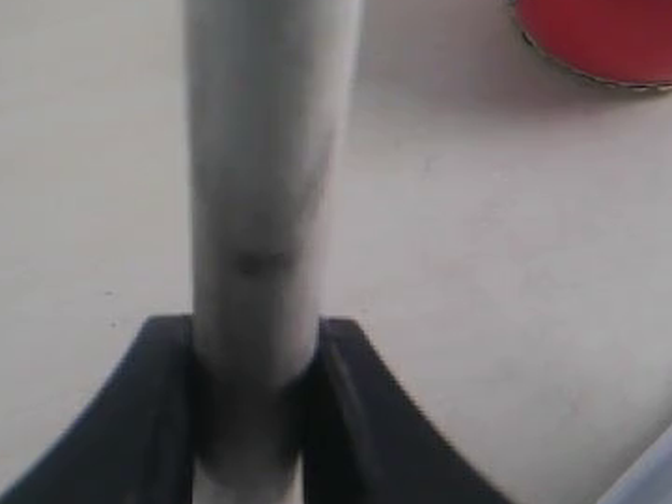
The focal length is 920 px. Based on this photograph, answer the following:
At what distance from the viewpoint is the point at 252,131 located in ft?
0.25

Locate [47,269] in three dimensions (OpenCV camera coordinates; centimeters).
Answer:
(-14.1, 0.9, 44.4)

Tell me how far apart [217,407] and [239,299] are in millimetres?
20

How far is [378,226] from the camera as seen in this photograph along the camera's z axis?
45.5cm

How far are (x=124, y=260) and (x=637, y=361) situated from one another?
237mm

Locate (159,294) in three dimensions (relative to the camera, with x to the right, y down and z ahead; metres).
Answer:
(-0.084, 0.020, 0.437)

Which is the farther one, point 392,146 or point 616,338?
point 392,146

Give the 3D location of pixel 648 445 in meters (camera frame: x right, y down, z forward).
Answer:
(0.126, 0.077, 0.404)

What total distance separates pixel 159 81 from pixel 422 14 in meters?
0.16

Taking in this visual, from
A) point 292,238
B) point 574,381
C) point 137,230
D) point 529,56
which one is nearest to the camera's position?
point 292,238

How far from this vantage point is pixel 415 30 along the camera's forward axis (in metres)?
0.52

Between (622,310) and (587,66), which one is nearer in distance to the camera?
(622,310)

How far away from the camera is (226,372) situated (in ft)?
0.33

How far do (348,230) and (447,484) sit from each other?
1.220 ft

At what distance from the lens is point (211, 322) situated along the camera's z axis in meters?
0.10

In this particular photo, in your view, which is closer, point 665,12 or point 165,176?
point 665,12

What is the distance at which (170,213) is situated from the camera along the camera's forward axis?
1.505ft

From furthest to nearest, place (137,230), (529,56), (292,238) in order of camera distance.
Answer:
(529,56)
(137,230)
(292,238)

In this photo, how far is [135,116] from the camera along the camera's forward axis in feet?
1.61

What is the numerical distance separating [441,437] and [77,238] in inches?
15.30

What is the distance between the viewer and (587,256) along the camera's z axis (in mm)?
447

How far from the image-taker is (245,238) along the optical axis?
0.279 ft

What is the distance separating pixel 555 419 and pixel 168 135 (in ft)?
0.77
